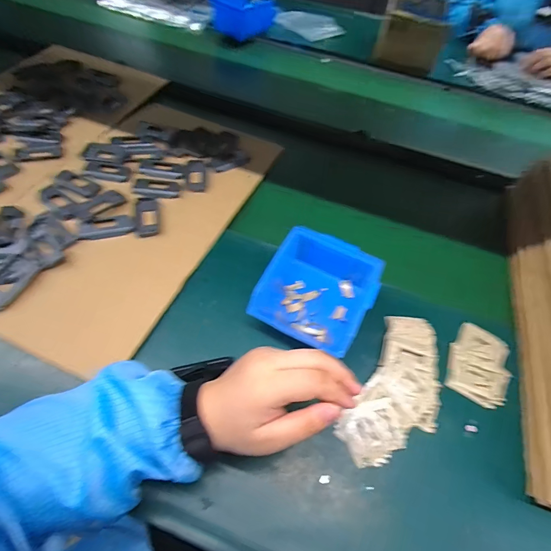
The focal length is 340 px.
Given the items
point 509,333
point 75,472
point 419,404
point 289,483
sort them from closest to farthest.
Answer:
point 75,472
point 289,483
point 419,404
point 509,333

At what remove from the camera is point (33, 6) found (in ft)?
3.08

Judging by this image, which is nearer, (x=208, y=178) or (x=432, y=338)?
(x=432, y=338)

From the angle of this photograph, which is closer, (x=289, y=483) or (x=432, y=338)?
(x=289, y=483)

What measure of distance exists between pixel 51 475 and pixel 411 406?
13.85 inches

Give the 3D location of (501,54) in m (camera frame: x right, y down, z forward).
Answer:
(0.588, -0.575, 0.905)

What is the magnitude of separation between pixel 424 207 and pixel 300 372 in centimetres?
60.4

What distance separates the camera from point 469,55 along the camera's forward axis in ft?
3.04

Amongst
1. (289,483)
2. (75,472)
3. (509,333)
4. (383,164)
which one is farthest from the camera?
(383,164)

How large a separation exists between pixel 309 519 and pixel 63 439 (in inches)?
9.35

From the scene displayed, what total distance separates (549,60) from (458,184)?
20.17 inches

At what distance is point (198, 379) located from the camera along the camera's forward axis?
32.9cm

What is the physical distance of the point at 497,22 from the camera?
930mm

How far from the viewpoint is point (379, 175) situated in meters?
0.74

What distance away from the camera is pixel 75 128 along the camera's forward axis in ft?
1.91

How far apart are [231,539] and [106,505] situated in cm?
12.3

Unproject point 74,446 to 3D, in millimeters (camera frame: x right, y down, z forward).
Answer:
(-163, 138, 268)

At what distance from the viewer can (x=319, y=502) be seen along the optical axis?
1.090 ft

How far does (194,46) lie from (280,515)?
1035mm

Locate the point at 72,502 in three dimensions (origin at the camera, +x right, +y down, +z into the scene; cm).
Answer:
(-15.7, 17.6, 25.5)

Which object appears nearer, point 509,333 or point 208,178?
point 509,333

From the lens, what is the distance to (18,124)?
588 millimetres

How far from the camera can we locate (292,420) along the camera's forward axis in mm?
259
